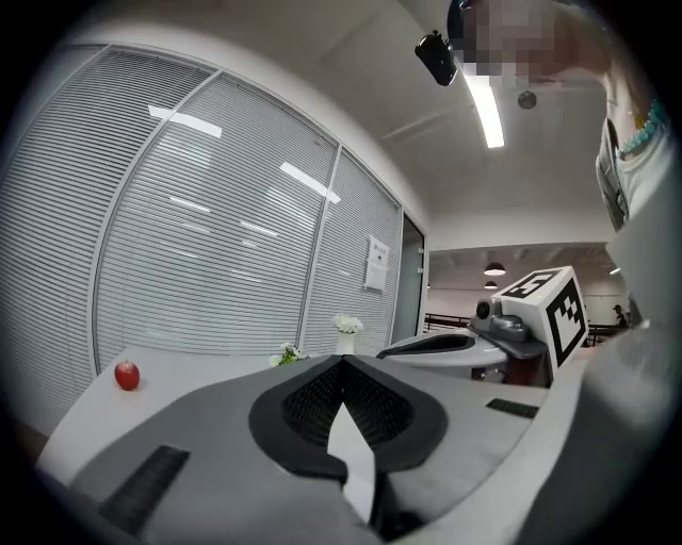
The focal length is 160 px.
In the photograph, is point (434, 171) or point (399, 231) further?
point (434, 171)

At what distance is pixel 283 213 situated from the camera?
35.62 inches

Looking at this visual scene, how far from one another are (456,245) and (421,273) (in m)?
0.761

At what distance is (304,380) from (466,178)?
3836 millimetres

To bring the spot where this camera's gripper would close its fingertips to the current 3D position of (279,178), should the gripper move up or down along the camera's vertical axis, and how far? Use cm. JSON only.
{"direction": "up", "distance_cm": 64.8}

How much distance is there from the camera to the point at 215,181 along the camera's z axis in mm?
627

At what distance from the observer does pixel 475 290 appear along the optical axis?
4.314m

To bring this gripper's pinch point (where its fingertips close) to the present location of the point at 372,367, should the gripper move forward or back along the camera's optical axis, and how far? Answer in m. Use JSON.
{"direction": "back", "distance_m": 0.025}

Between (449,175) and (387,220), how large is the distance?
210.9 centimetres

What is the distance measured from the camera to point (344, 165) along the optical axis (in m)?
1.278

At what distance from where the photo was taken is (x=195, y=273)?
58.5cm

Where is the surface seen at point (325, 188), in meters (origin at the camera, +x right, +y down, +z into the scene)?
(-0.126, -0.642, 1.127)

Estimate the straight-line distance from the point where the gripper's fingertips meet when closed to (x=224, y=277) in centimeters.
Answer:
81.3

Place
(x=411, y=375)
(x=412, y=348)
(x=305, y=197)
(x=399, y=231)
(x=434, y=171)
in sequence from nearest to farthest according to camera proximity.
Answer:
(x=411, y=375) < (x=412, y=348) < (x=305, y=197) < (x=399, y=231) < (x=434, y=171)

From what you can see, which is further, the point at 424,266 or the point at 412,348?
the point at 424,266

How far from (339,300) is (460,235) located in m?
2.419

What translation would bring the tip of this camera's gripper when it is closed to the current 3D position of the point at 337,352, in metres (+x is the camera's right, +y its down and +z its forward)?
(-0.029, 0.287, 0.537)

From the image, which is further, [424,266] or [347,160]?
[424,266]

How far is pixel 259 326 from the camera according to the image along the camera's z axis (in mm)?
789

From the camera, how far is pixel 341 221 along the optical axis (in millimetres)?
1232

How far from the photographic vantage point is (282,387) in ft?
0.203

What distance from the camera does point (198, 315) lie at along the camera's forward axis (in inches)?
23.03

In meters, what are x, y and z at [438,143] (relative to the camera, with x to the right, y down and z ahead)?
(1.542, -2.099, 1.921)

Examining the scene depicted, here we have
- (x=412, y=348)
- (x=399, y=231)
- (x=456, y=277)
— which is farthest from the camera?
(x=456, y=277)

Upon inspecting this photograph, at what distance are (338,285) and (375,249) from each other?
0.567 m

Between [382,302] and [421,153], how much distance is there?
2604mm

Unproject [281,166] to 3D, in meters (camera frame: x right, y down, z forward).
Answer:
(-0.388, -0.689, 0.884)
